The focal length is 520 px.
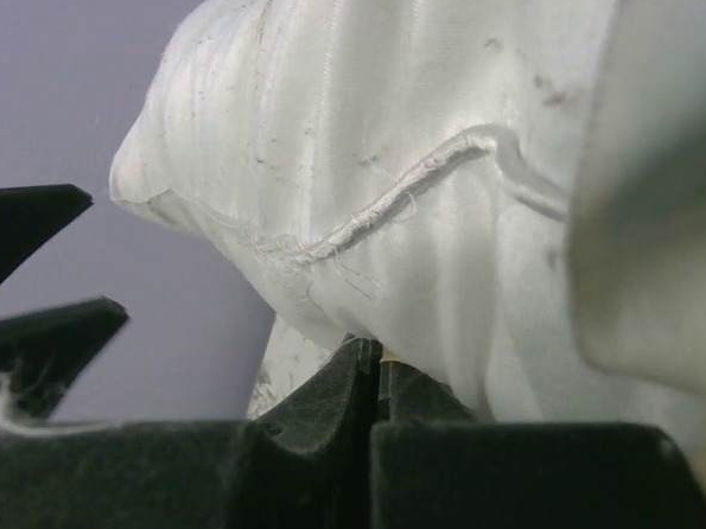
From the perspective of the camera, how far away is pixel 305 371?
59.5 centimetres

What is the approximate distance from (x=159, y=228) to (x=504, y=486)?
2.265 ft

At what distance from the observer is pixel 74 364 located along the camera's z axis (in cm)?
20.2

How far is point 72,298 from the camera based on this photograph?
2.091 feet

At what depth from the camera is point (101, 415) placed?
677mm

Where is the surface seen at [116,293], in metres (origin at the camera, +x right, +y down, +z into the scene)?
(-0.288, 0.036, 0.660)

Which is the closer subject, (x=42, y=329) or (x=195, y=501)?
(x=195, y=501)

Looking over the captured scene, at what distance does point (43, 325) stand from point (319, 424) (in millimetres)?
152

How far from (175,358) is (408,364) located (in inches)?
26.01

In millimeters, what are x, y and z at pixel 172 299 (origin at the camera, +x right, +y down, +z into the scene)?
(-232, 46, 693)

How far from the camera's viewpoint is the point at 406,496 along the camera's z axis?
0.031m

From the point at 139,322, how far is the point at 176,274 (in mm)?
74

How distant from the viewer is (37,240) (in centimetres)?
25.0

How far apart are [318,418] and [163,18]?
2.201 feet

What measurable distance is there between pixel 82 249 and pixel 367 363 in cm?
61.7

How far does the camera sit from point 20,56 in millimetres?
574

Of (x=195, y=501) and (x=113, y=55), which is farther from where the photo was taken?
(x=113, y=55)

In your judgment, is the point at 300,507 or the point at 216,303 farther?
the point at 216,303

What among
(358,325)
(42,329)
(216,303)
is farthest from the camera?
(216,303)

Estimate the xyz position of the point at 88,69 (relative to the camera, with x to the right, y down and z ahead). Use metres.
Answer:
(-0.295, -0.219, 0.604)

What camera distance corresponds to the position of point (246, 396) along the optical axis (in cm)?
76.6

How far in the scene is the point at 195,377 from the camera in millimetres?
726

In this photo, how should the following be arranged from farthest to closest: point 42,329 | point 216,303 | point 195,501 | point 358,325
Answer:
1. point 216,303
2. point 42,329
3. point 358,325
4. point 195,501
